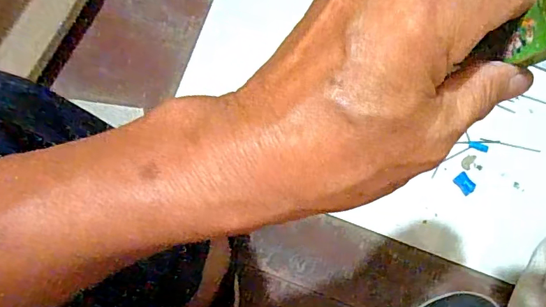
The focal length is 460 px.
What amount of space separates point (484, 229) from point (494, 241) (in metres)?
0.022

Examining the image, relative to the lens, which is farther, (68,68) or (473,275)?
(68,68)

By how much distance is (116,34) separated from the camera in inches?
28.75

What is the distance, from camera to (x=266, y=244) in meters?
0.649

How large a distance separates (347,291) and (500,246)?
0.230 m

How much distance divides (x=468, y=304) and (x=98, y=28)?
0.658 metres

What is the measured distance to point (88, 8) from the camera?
2.389 ft

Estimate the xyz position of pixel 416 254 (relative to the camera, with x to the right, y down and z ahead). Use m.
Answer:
(0.206, 0.144, 0.620)

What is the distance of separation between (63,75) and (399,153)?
67.0 centimetres

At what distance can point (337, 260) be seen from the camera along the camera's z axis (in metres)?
0.649

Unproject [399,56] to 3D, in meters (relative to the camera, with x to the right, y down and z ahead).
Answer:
(0.040, -0.030, 0.140)

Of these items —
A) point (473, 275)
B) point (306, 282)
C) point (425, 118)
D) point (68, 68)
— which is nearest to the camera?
point (425, 118)

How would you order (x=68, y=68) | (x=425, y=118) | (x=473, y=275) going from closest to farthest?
(x=425, y=118), (x=473, y=275), (x=68, y=68)

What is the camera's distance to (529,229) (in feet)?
1.973

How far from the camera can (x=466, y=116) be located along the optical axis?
165mm

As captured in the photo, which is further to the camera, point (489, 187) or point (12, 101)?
point (12, 101)

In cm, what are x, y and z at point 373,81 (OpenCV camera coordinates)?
(3.2, -2.2, 14.2)

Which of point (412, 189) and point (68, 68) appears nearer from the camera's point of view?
point (412, 189)

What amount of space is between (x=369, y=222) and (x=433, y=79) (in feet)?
1.707

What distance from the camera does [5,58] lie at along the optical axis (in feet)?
2.263

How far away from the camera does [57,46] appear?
2.354 feet

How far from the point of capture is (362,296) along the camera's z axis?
2.079 feet

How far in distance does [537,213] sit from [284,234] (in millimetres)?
366
